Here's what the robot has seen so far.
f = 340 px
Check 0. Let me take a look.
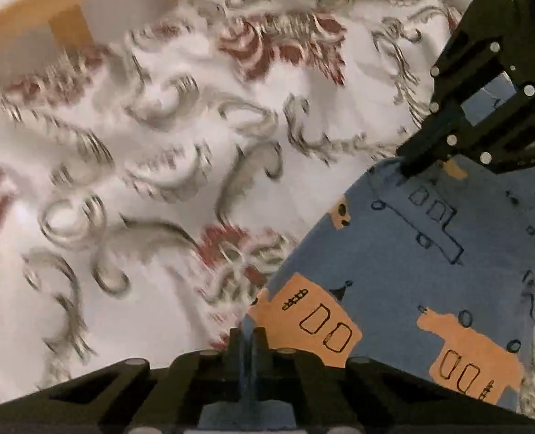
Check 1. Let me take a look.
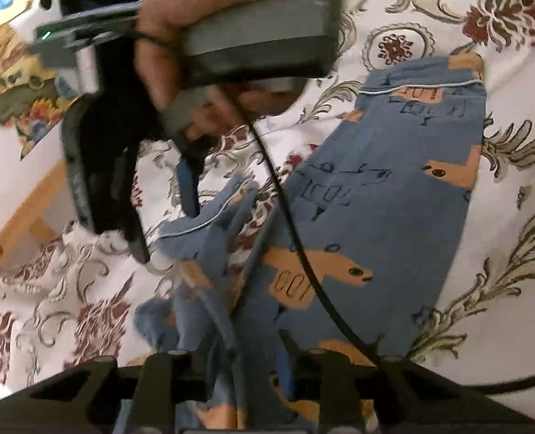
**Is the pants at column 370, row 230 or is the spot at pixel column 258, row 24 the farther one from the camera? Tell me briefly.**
It's the pants at column 370, row 230.

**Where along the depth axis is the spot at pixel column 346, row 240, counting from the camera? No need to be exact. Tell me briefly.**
About 210 millimetres from the camera.

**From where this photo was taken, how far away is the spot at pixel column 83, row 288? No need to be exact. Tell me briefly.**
Depth: 444 millimetres.

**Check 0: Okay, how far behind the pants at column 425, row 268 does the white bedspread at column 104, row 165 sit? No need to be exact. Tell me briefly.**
Roughly 41 millimetres farther from the camera.

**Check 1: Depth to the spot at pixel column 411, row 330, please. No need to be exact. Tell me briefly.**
Looks like 145 millimetres.

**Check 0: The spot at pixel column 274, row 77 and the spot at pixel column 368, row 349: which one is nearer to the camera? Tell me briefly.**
Looks like the spot at pixel column 368, row 349.

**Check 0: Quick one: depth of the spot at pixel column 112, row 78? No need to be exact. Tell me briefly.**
Estimated at 310 millimetres.

